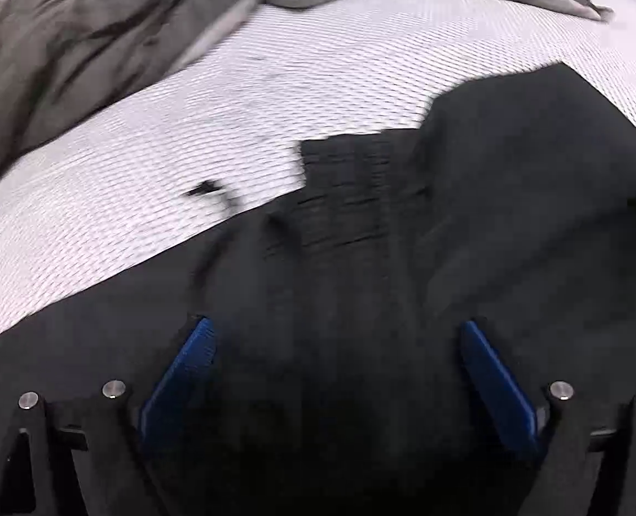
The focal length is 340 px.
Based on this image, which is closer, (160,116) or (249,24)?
(160,116)

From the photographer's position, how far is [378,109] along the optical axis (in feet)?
0.860

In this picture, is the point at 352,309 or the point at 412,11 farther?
the point at 412,11

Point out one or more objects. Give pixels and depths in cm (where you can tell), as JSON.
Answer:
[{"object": "white bed", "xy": [124, 211], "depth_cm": 25.4}, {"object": "stretchy waistband", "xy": [345, 195]}, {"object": "black pants", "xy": [401, 265]}]

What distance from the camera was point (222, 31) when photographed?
1.358 ft

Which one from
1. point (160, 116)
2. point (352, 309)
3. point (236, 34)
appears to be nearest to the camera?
point (352, 309)

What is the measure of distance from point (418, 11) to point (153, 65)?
39.2cm

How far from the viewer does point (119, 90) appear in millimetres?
376

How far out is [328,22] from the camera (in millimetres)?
397

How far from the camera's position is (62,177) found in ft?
1.011

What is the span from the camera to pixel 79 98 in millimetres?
356

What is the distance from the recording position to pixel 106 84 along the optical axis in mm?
365

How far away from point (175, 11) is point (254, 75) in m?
0.229

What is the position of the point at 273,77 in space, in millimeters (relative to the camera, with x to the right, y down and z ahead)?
(-51, -195, 332)

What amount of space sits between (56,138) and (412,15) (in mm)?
555

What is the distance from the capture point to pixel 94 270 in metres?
0.224

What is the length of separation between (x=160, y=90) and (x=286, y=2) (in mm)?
253

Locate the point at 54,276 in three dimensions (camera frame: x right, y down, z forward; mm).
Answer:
(-229, 21, 229)
